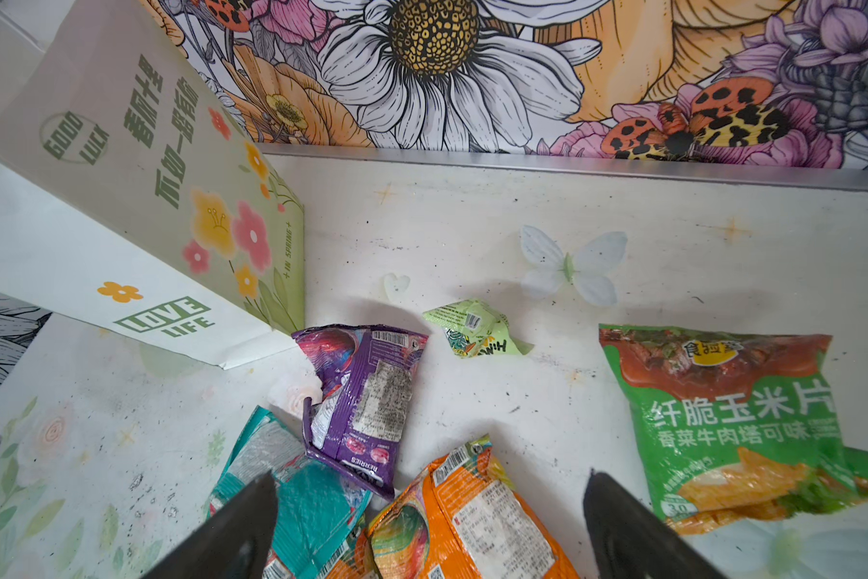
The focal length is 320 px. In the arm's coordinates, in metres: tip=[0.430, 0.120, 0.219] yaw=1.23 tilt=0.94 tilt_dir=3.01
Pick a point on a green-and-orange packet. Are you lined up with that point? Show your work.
Green-and-orange packet: pixel (728, 416)
Spot straight below the gripper: (489, 480)
Error right in the image ≈ 0.157 m
Error up in the image ≈ 0.034 m
Image right, in the arm's axes = (cos(yaw), sin(yaw)) = (cos(1.23), sin(1.23)) = (0.334, 0.942)
Image up, in the arm's axes = (-sin(yaw), cos(yaw)) = (-0.942, 0.334)
Move = error right · image right + error up · image up = 0.157 · (0.334, 0.942) + 0.034 · (-0.942, 0.334) = (0.020, 0.159) m
Target = tip + move = (0.430, 0.120) + (0.020, 0.159) = (0.450, 0.279) m
Distance to move = √(0.020² + 0.159²) = 0.160 m
Lined up (within 0.02 m)? 0.160 ≥ 0.02, so no
